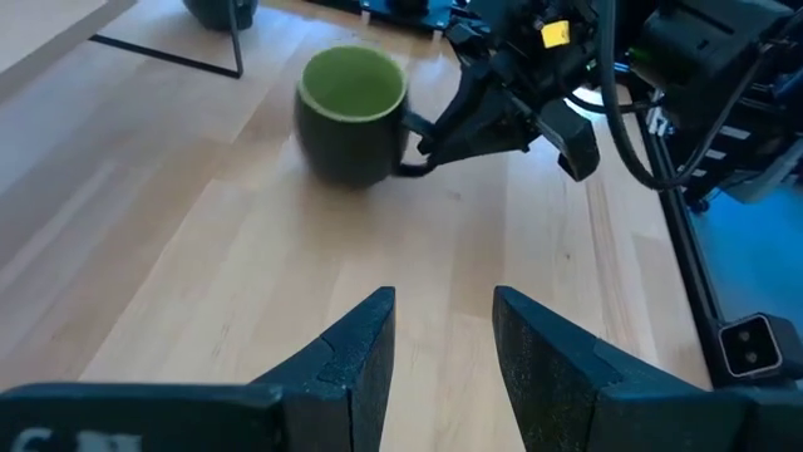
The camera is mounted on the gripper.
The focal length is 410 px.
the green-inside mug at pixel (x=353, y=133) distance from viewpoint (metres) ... 0.31
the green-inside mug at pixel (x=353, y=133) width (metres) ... 0.09
